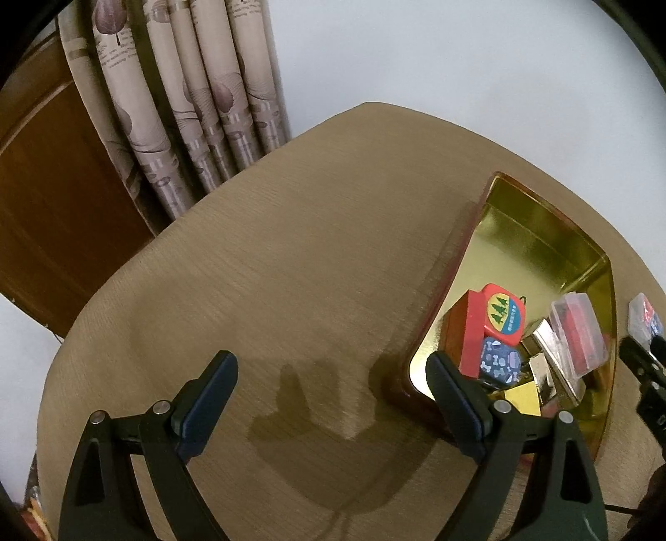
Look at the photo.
(1) What's the z-distance of the surface at <456, 133> from the camera?
Solution: Roughly 35 cm from the viewpoint.
(2) distance from the surface at <311, 486> to the surface at <333, 403>?
Solution: Around 6 cm.
(3) Is the surface at <396, 214> more distant from the camera than 50 cm? (Y/N)
Solution: N
(4) What's the length of the vector from the surface at <366, 447> to the surface at <396, 214>?
Solution: They're about 20 cm apart.
